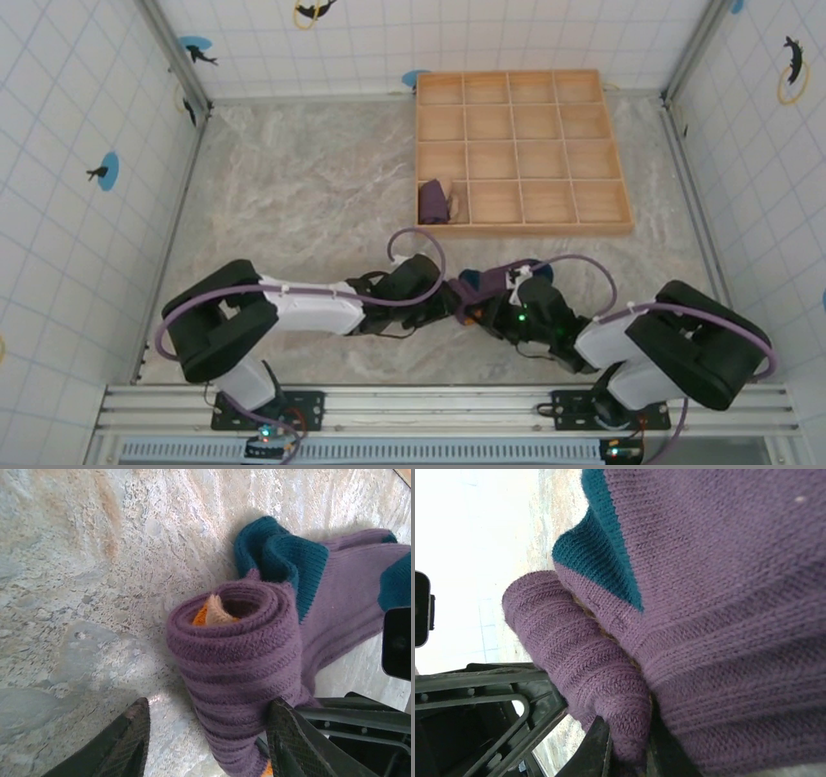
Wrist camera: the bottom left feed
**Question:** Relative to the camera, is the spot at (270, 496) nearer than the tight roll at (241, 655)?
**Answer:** Nope.

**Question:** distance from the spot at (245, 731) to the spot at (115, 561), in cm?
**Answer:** 7.5 centimetres.

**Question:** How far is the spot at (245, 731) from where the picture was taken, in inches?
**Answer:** 3.6 inches.

